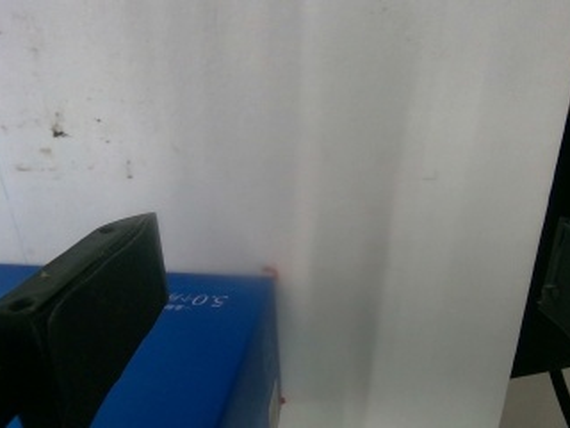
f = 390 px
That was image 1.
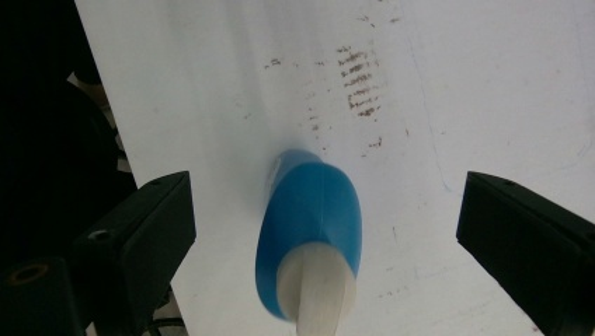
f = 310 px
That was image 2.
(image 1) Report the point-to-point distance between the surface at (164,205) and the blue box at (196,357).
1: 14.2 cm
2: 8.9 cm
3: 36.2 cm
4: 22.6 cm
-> 2
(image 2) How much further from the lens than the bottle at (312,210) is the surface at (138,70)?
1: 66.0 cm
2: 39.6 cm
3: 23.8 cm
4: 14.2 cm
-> 4
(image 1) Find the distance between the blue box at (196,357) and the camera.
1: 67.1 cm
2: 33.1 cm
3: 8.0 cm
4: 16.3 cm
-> 4
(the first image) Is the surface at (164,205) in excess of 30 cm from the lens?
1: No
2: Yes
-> 1
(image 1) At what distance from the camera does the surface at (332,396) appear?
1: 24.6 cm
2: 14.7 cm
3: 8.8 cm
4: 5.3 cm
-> 1
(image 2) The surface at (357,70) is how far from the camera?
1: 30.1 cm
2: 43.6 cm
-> 1
